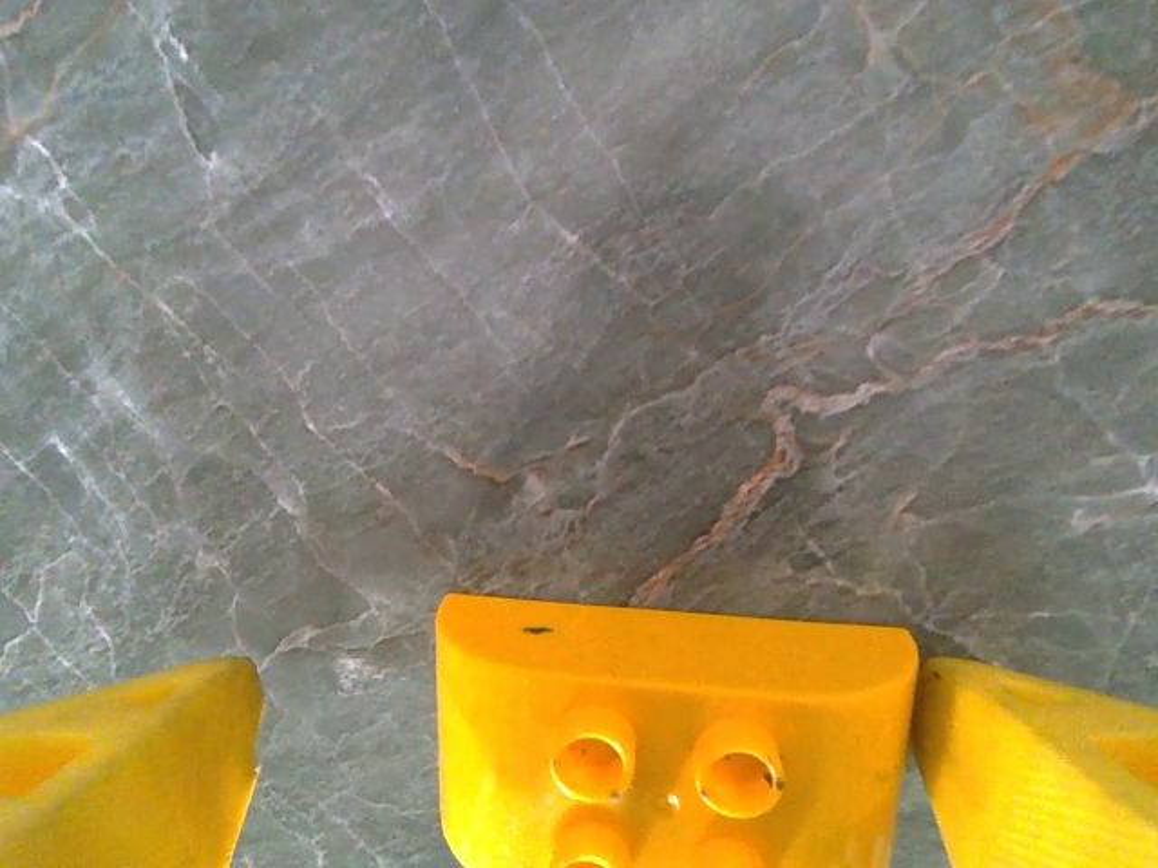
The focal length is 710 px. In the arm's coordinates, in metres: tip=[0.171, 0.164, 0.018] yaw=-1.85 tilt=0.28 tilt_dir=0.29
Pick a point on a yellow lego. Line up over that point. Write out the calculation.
Yellow lego: pixel (612, 736)
Going straight down, the gripper lands at: (589, 693)
Gap right in the image ≈ 0.005 m
Gap up in the image ≈ 0.004 m
Image right, in the arm's axes = (cos(yaw), sin(yaw)) = (cos(-1.85), sin(-1.85)) = (-0.276, -0.961)
Image up, in the arm's axes = (-sin(yaw), cos(yaw)) = (0.961, -0.276)
Move = gap right · image right + gap up · image up = 0.005 · (-0.276, -0.961) + 0.004 · (0.961, -0.276) = (0.002, -0.006) m
New position = tip + move = (0.171, 0.164) + (0.002, -0.006) = (0.173, 0.158) m
Length of the move = √(0.002² + (-0.006)²) = 0.006 m
Lined up before the move (within 0.02 m)? 0.006 < 0.02, so yes
